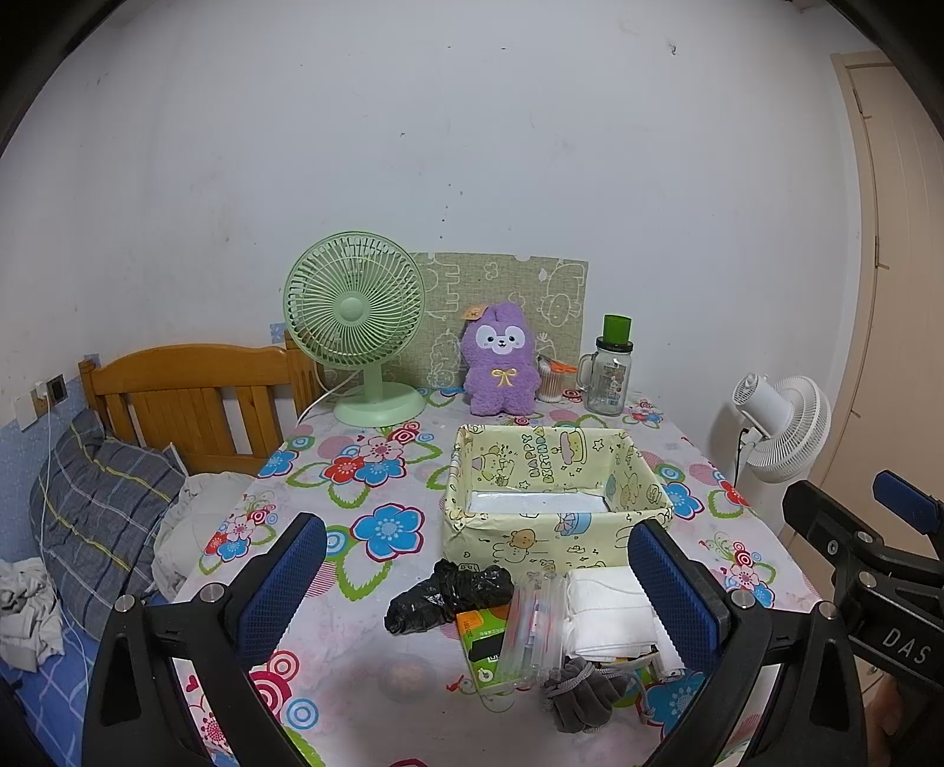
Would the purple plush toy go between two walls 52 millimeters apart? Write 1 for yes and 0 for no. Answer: 0
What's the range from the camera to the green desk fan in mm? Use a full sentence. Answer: The range from the camera to the green desk fan is 477 millimeters.
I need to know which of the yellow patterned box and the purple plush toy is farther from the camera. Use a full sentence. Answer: Looking at the yellow patterned box and the purple plush toy, the one further back is the purple plush toy.
